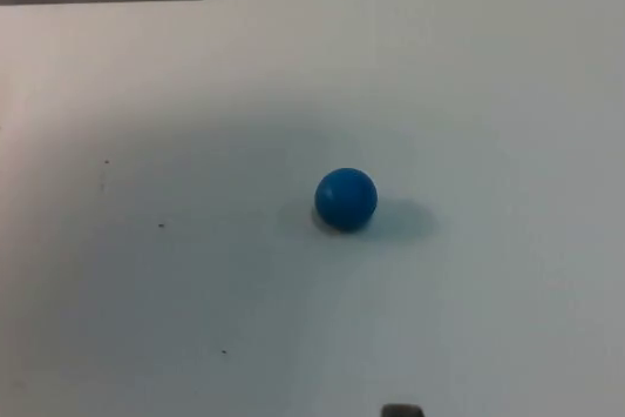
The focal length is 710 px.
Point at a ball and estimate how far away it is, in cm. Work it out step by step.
Position in the image: (344, 199)
Edge pixels: (345, 168), (345, 233)
Size in the image = 233 - 168 = 65 px
True size ~ 4.6 cm
Depth = focal length * true size / size in the image = 710 * 4.6 / 65 = 50.2 cm
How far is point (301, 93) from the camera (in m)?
0.621
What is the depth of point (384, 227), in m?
0.522
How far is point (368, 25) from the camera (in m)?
0.692
